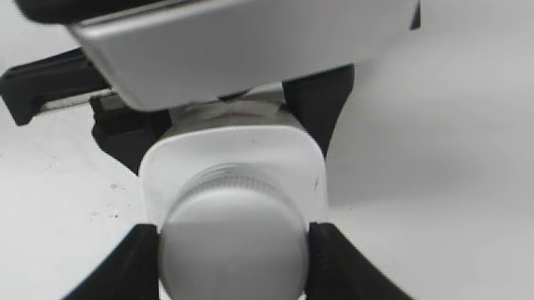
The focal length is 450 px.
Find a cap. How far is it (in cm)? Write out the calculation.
Pixel: (232, 268)
Edges: (161, 247), (306, 247)
Span in the image = 306 - 161 = 145 px
Actual span ≈ 3.5 cm
Distance from the camera = focal length * actual span / span in the image = 450 * 3.5 / 145 = 10.9 cm
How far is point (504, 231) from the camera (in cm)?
24.1
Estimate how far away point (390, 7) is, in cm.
9.1
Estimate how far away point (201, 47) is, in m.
0.089
